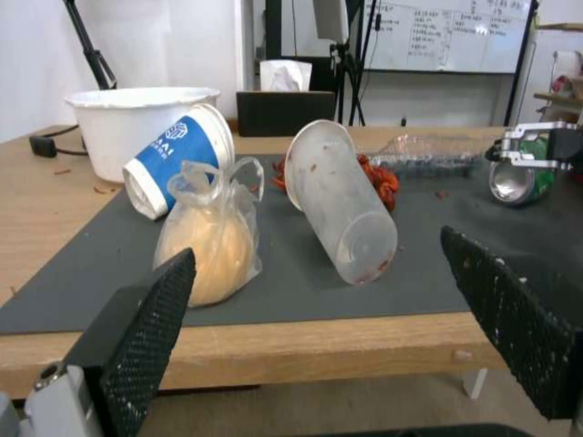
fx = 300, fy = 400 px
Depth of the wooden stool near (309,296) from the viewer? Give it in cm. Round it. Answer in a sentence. I can't answer that: there isn't a wooden stool in the photo.
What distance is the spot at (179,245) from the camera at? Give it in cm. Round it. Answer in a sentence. Seen from the camera, the spot at (179,245) lies at a depth of 22cm.
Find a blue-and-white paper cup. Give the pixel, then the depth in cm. (173,154), 36cm
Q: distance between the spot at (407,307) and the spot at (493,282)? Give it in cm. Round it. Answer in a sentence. The 3D distance between the spot at (407,307) and the spot at (493,282) comes to 16cm.
